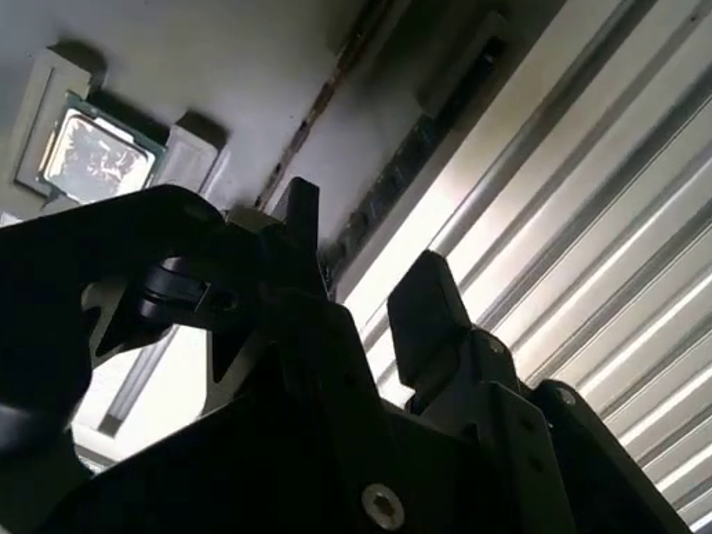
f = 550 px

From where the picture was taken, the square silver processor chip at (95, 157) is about 20.5 cm away.
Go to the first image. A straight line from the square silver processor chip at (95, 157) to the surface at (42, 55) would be 4.0 cm long.
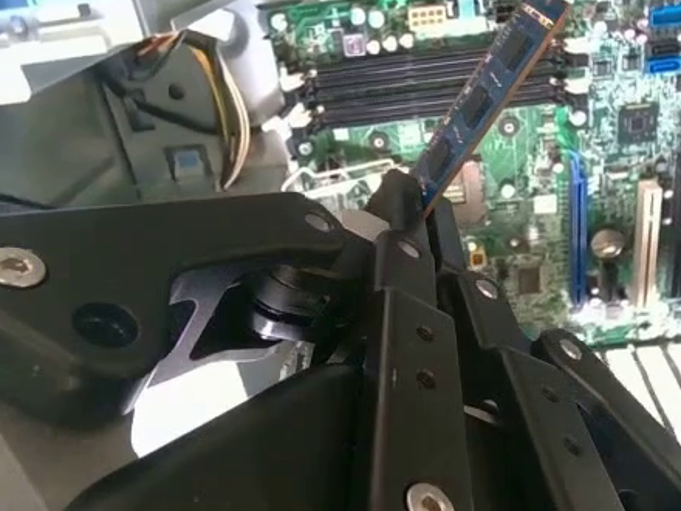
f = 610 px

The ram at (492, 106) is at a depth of 13.4 cm.
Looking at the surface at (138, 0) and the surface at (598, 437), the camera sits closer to the surface at (598, 437).
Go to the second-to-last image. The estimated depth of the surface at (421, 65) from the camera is 19.7 cm.
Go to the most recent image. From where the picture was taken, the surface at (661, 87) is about 31.7 cm away.
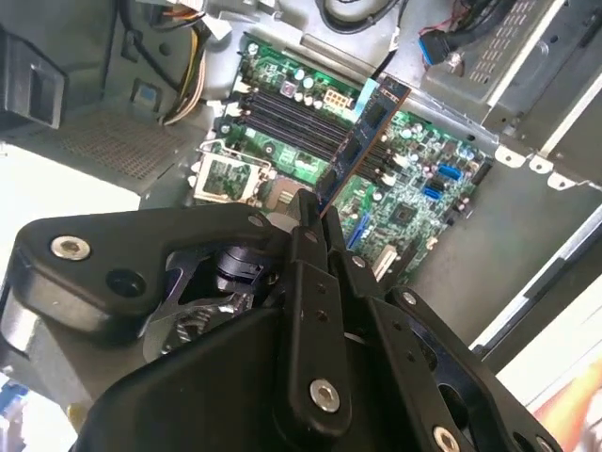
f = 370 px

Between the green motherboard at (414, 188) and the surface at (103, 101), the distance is 29.1 cm.
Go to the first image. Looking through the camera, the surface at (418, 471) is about 7.8 cm away.
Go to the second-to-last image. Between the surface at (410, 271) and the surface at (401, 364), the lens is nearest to the surface at (401, 364).
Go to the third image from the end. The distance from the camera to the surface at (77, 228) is 8.9 cm.
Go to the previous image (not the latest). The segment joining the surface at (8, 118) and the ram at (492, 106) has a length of 22.4 cm.
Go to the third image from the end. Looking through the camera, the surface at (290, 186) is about 13.7 cm away.
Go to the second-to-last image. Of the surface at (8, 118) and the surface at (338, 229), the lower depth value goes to the surface at (338, 229).
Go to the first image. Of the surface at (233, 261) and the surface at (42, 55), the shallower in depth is the surface at (233, 261).
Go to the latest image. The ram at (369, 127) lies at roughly 13.9 cm from the camera.
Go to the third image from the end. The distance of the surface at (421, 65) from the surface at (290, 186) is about 9.0 cm.
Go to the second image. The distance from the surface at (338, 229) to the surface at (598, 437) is 5.9 cm.
